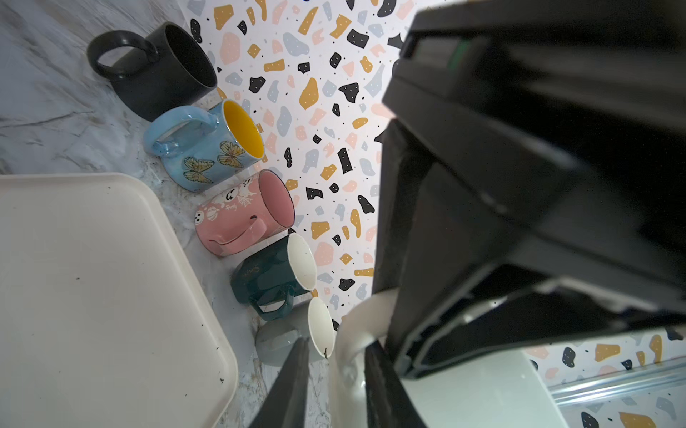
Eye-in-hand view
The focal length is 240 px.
Which side of the black mug at (163,76) would you tap to send it toward the middle of the picture, left or right?
left
After turning this image 90 degrees to the right, is the black mug at (163,76) in the top or bottom half?
top
